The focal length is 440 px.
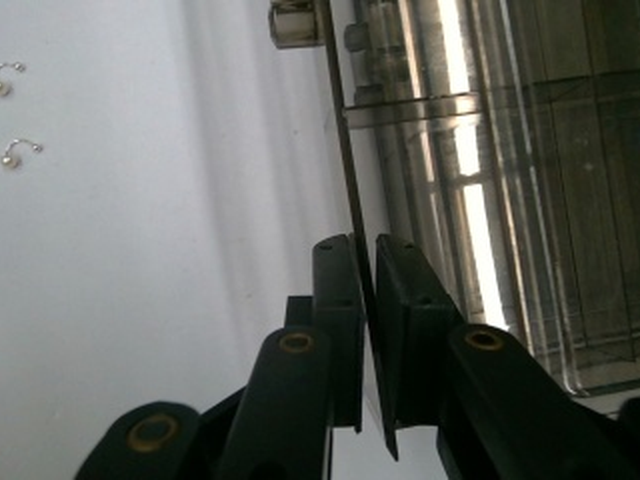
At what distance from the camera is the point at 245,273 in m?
0.19

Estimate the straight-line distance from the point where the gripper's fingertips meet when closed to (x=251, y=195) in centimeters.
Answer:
9.4

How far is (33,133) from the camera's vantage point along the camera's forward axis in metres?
0.19

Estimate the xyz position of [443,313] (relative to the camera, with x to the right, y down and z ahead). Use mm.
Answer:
(21, 13, 75)

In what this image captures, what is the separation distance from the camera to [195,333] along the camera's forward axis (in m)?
0.19

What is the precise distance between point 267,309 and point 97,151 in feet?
0.33

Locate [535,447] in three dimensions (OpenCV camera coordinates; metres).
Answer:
(0.025, 0.024, 0.049)

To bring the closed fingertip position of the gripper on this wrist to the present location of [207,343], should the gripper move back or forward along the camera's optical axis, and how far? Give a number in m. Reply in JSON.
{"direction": "forward", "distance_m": 0.080}

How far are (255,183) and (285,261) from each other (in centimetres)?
3.7

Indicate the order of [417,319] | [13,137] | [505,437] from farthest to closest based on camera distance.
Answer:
[13,137] > [417,319] > [505,437]

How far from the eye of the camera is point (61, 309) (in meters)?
0.19

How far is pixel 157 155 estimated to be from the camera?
0.623 feet

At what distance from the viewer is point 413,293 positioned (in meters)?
0.08

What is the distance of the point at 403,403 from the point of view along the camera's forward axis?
8.0cm

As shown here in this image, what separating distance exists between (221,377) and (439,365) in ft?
0.46

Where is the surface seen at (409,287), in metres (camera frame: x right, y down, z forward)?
(0.017, 0.009, 0.082)

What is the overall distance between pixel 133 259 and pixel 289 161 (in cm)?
8.0

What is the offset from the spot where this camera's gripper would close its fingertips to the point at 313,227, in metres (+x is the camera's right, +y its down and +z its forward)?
(-0.013, -0.012, 0.082)

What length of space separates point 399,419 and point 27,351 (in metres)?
0.18

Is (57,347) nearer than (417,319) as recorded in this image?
No

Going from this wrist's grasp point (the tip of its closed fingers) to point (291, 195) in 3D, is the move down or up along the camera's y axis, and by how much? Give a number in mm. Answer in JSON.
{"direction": "up", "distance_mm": 26}

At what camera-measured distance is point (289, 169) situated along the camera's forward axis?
0.634 feet

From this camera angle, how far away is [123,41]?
0.618ft

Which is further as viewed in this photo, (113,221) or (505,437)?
(113,221)

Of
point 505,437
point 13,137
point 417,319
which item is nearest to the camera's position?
point 505,437

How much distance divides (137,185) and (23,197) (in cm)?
4.8

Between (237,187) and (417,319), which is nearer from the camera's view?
(417,319)
